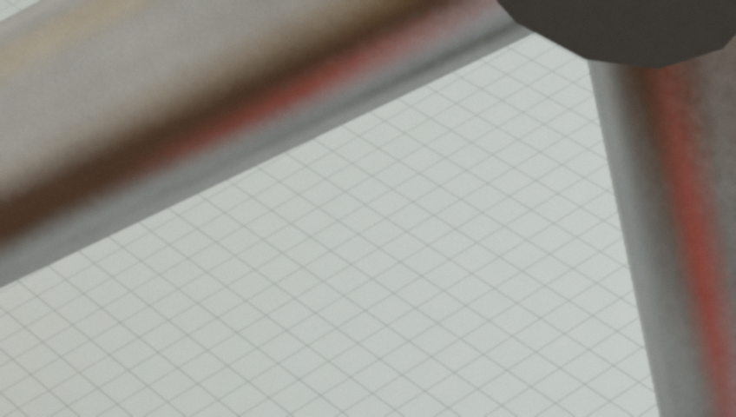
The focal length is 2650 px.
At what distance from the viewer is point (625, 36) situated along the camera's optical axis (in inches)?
29.41

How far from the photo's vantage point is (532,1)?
2.476 ft

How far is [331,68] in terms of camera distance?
778 millimetres

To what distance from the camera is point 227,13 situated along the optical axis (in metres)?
0.78

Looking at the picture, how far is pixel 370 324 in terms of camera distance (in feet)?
3.92

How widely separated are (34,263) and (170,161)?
0.07 metres

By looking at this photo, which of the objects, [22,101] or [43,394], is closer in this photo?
[22,101]

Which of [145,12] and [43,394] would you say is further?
[43,394]

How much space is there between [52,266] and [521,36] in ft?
1.76

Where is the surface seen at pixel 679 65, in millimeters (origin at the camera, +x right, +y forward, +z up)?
(90, 766, 41)

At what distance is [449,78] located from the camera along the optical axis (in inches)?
53.05

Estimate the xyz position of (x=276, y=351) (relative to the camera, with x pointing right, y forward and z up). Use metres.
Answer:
(-0.041, 1.191, -0.064)

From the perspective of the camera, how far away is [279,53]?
778 millimetres

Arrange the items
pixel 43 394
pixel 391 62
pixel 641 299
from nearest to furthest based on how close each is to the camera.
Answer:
pixel 391 62, pixel 641 299, pixel 43 394

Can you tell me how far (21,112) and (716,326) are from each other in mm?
224

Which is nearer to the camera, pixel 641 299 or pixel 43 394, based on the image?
pixel 641 299

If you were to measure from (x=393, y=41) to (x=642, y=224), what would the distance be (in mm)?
104

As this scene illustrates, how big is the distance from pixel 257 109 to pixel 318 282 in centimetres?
44.2

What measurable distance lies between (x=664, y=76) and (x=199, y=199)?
55.6 centimetres

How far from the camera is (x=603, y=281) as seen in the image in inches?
46.90

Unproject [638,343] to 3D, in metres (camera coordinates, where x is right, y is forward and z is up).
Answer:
(0.117, 1.152, -0.059)

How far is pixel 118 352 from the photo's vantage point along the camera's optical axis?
3.974 feet

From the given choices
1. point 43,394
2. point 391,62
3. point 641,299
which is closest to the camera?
point 391,62
